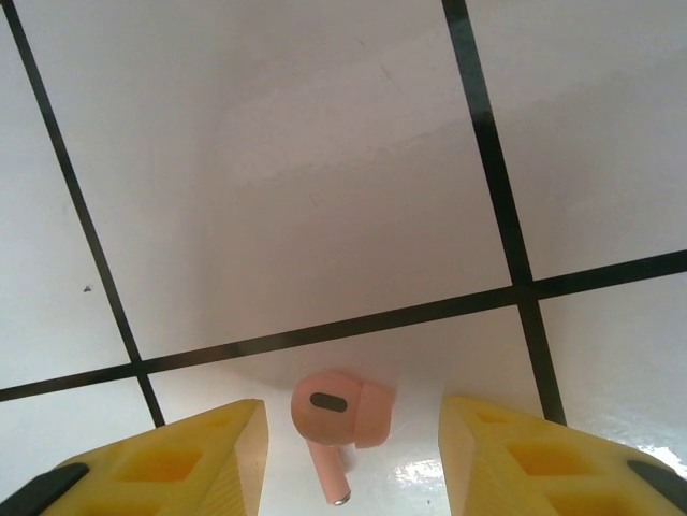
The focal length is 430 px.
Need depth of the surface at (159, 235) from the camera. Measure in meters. 0.105 meters.
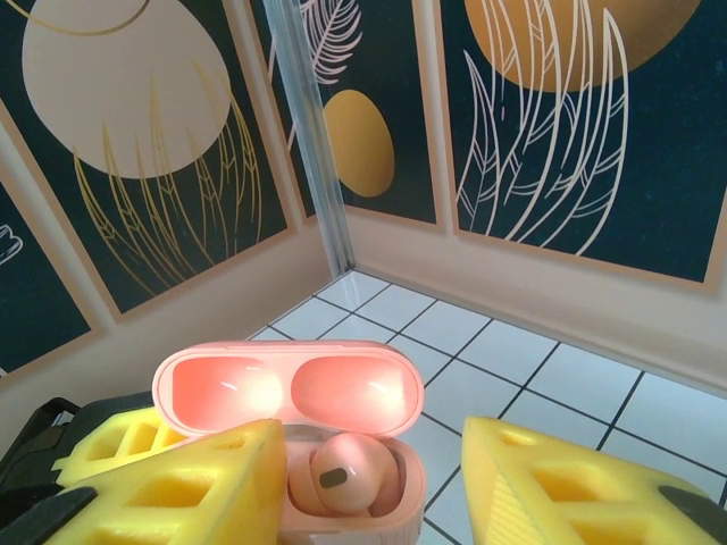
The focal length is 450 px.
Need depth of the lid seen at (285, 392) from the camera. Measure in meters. 0.100 meters.
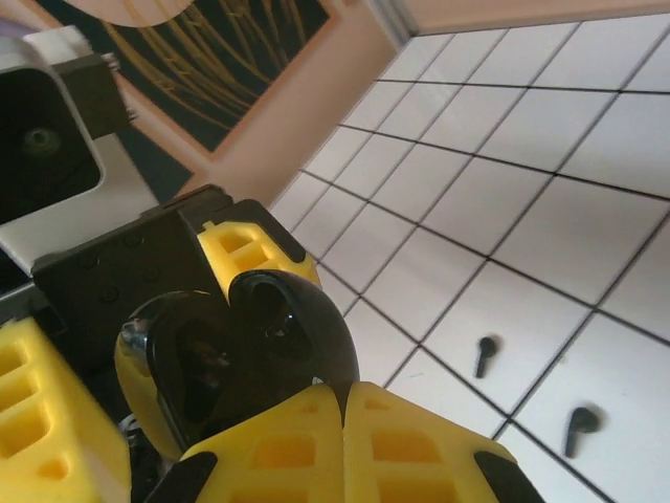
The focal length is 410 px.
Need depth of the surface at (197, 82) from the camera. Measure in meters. 0.636 meters.
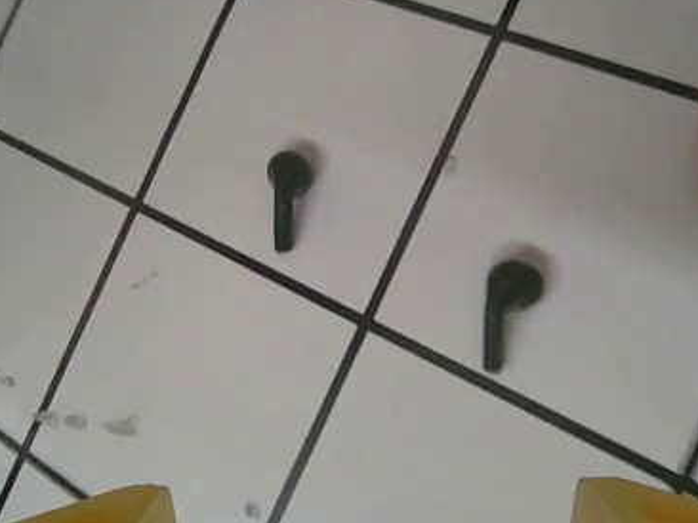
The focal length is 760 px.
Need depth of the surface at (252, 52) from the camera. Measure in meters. 0.267 meters.
